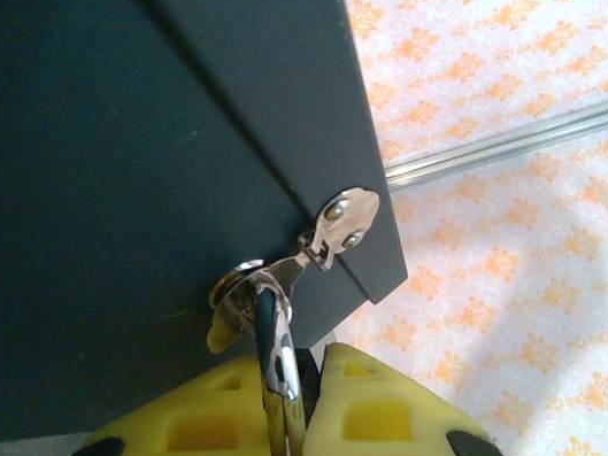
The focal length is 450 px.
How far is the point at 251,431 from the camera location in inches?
2.57

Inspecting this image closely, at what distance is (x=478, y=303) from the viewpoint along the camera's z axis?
2.366ft

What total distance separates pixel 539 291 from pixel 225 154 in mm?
747

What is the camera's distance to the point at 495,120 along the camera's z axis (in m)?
0.750

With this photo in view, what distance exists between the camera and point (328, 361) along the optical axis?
0.286ft

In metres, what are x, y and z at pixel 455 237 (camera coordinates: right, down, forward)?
(0.257, 0.015, 0.772)

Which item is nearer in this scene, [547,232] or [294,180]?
[294,180]

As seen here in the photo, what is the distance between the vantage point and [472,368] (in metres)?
0.688

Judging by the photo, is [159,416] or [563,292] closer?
[159,416]

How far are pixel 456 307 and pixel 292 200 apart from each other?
70.1cm

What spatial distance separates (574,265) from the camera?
0.705 metres

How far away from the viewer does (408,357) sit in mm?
718

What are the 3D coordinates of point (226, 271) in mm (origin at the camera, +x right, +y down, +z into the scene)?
(-15, 8, 86)

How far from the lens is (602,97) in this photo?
74.1cm

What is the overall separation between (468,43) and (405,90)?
0.336 ft

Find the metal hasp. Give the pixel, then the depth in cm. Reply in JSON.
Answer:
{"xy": [338, 223], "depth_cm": 10.0}
